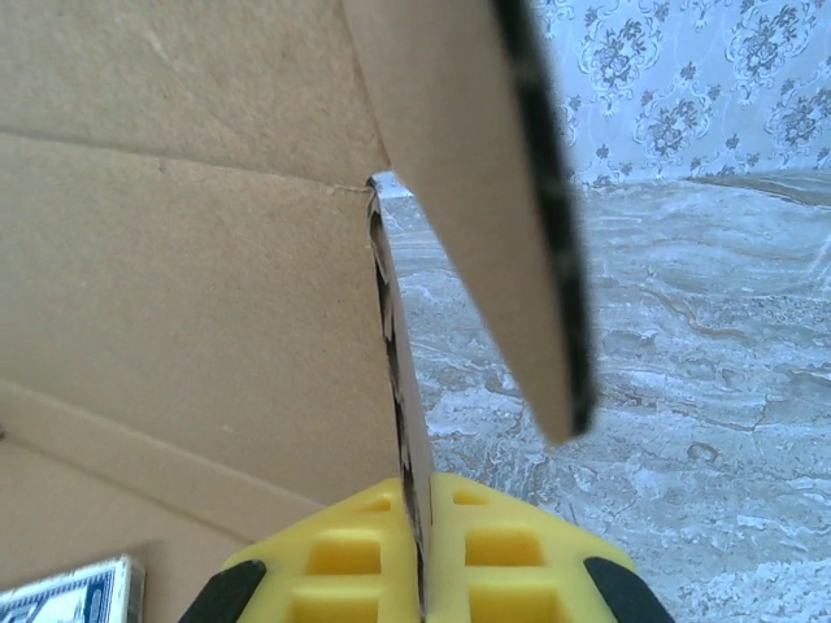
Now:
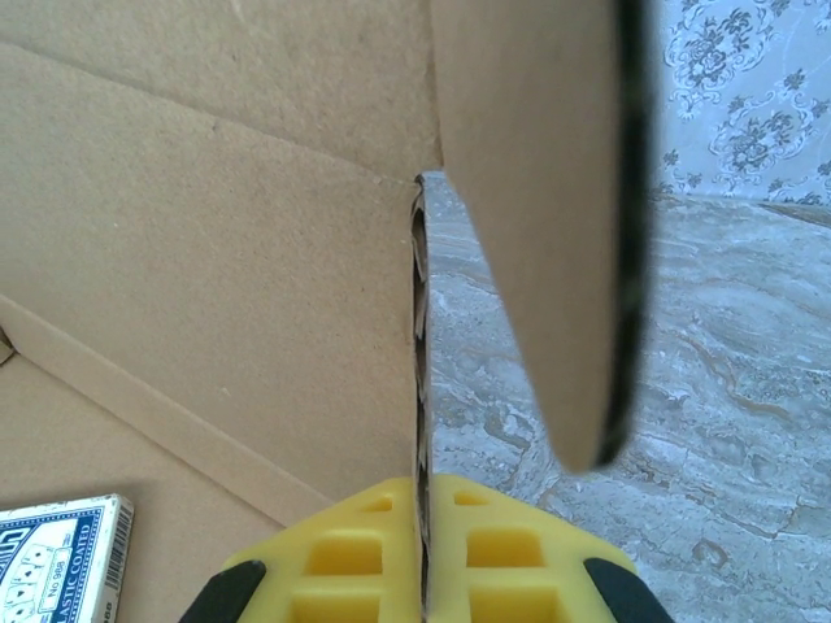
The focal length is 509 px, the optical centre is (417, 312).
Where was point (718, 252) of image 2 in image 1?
[658, 219]
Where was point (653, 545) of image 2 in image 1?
[653, 455]
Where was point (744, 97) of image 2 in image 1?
[652, 91]
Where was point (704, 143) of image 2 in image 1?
[627, 135]
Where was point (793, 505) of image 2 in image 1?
[764, 402]
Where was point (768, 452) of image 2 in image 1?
[733, 365]
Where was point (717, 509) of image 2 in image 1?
[701, 417]
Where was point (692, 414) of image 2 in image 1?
[664, 347]
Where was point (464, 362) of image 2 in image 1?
[456, 338]
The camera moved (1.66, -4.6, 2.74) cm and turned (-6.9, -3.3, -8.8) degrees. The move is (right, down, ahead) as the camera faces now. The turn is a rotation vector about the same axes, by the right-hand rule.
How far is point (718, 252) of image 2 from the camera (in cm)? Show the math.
In image 1: (658, 219)
Lens distortion: small
Corrected for the turn = (658, 219) rotated by (6.9, 3.3, 8.8) degrees = (719, 193)
Disparity in y = 193 - 252 = -59 px
Pixels from centre = 193 - 312 = -119 px
Depth = (focal length * move down - pixels from centre * move ahead) / disparity = (509 * (-4.6) - (-119) * 2.74) / (-59) = (-2341.4 - (-326.06)) / (-59) = -2015.34 / (-59) = 34.2 cm
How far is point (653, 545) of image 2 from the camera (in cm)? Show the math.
In image 1: (653, 455)
Lens distortion: small
Corrected for the turn = (653, 455) rotated by (6.9, 3.3, 8.8) degrees = (661, 430)
Disparity in y = 430 - 545 = -115 px
Pixels from centre = 430 - 312 = 118 px
Depth = (focal length * move down - pixels from centre * move ahead) / disparity = (509 * (-4.6) - 118 * 2.74) / (-115) = (-2341.4 - 323.32) / (-115) = -2664.72 / (-115) = 23.2 cm
